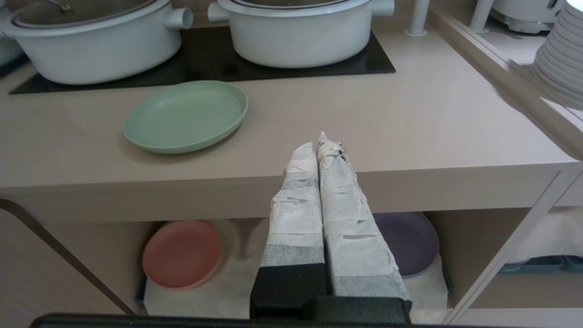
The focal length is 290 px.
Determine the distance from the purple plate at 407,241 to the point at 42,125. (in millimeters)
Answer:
779 mm.
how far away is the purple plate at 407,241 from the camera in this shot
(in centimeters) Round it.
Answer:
71 cm.
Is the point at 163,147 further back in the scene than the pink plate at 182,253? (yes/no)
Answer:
No.
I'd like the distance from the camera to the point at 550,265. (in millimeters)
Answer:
701 mm.
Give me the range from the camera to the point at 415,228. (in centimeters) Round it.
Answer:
73 cm.
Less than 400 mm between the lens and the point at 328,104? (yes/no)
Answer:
No.
